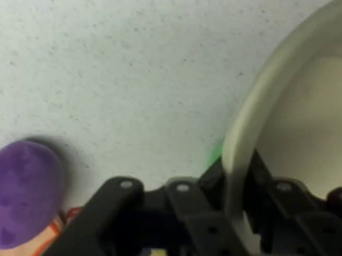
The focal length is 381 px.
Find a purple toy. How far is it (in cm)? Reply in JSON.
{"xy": [18, 193], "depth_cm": 29.7}
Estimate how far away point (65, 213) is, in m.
0.386
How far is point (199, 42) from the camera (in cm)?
30.4
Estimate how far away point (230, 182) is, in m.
0.128
